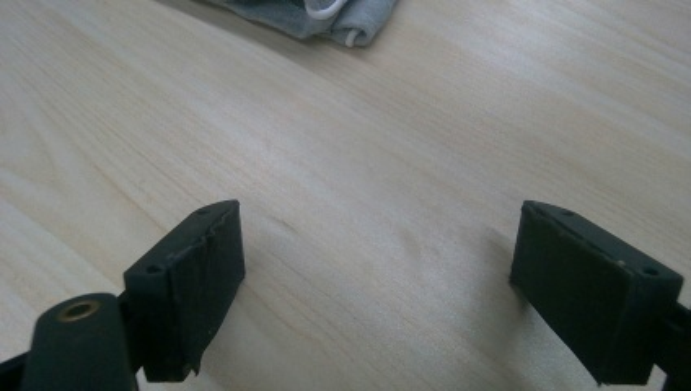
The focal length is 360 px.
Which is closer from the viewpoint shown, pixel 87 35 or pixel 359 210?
pixel 359 210

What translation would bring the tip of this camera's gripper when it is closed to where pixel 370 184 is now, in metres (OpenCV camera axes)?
(0.000, -0.010, 0.007)

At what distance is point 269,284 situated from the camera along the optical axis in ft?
0.35

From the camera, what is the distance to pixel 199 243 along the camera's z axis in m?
0.07

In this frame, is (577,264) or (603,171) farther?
(603,171)

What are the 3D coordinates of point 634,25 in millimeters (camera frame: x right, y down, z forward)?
(120, -71, 146)

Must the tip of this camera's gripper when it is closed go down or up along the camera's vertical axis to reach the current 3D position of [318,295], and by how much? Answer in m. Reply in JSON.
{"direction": "down", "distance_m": 0.024}

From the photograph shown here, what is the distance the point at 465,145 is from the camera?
12.5 cm

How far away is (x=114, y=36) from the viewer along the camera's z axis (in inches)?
5.70

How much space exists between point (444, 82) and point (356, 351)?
3.95 inches

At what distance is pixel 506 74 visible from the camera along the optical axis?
136mm

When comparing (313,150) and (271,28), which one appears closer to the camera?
(313,150)

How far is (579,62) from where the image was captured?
0.14 m

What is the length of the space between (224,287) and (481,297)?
73mm

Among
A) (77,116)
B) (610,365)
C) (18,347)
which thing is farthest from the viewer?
(77,116)

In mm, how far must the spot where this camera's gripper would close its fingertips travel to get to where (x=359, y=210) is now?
6

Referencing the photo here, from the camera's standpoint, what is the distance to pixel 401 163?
0.12 metres

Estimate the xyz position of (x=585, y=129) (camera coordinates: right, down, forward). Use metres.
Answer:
(0.087, -0.024, 0.126)

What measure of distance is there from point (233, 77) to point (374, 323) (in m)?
0.10

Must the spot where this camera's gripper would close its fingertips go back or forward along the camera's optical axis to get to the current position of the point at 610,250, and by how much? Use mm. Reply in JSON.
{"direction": "back", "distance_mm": 49}

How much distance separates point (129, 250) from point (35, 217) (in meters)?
0.04

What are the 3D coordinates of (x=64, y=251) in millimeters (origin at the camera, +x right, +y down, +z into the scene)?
(-89, 18, 111)

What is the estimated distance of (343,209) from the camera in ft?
0.38

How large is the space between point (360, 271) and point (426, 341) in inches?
1.07

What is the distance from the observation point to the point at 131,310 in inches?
2.44

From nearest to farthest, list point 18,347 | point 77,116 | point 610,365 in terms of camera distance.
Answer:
point 610,365 < point 18,347 < point 77,116
